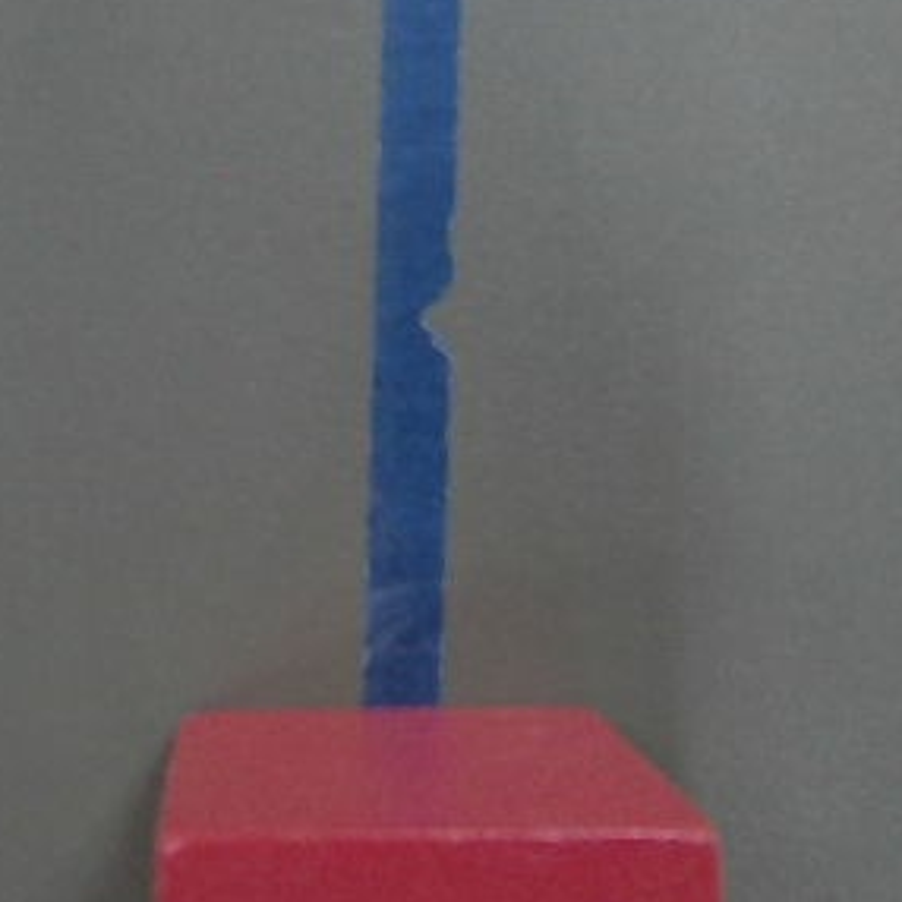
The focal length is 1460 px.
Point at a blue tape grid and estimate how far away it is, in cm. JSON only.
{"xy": [411, 421], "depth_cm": 18.3}
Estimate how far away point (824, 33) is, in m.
0.187
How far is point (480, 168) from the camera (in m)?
0.185
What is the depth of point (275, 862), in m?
0.129
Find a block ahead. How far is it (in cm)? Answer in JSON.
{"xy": [424, 872], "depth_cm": 12.9}
